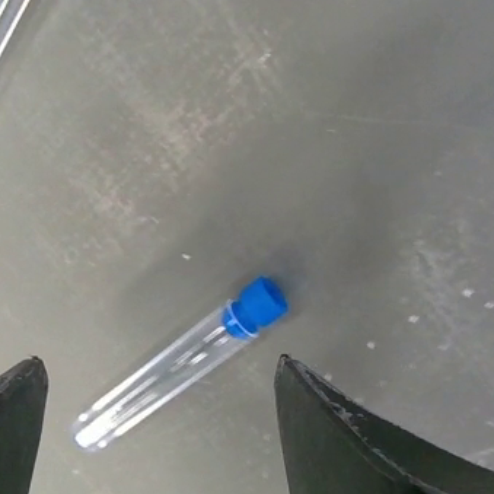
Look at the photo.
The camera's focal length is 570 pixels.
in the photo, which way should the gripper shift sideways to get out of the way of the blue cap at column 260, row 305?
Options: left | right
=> left
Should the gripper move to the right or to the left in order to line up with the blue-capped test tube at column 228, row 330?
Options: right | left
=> right
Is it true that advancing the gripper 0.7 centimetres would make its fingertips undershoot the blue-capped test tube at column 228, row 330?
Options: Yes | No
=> Yes
